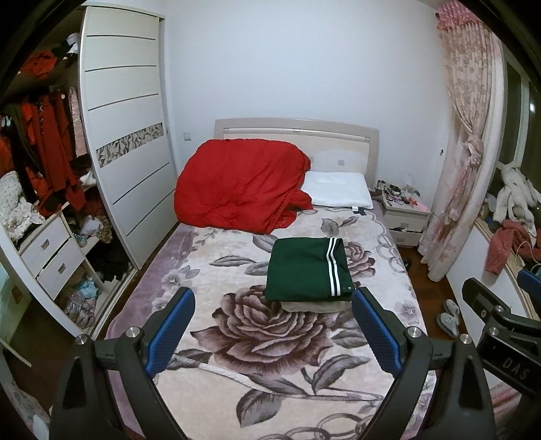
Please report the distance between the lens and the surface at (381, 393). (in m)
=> 0.461 metres
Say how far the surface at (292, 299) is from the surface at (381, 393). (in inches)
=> 18.8 inches
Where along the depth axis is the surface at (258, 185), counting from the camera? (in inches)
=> 49.9 inches
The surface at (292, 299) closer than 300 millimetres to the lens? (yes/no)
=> No
